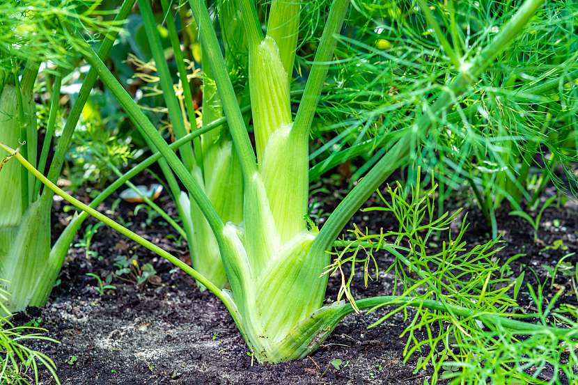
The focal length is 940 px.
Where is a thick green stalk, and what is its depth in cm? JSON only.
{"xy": [180, 170], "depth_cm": 70.9}
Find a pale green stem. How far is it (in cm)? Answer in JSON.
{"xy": [49, 127], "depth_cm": 78.5}
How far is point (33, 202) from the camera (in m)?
0.79
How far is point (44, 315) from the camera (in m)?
0.79
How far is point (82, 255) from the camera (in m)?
0.91
